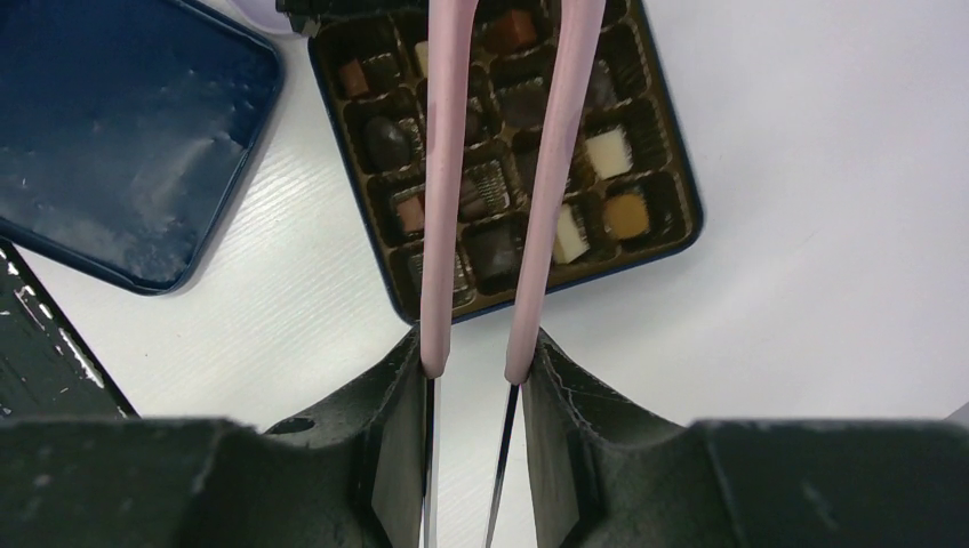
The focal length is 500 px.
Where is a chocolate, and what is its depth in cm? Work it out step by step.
Location: (385, 137)
Edge pixels: (379, 117), (396, 169)
Apparent size = sqrt((396 - 379)^2 + (169 - 117)^2) = 55 px
Actual size: about 3.2 cm
Distance from the camera = focal length * actual size / apparent size = 500 * 3.2 / 55 = 29.1 cm
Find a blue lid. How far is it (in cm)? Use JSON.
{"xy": [143, 82], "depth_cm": 32.1}
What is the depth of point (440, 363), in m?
0.117
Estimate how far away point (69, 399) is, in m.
0.323
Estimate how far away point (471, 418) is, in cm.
34.1
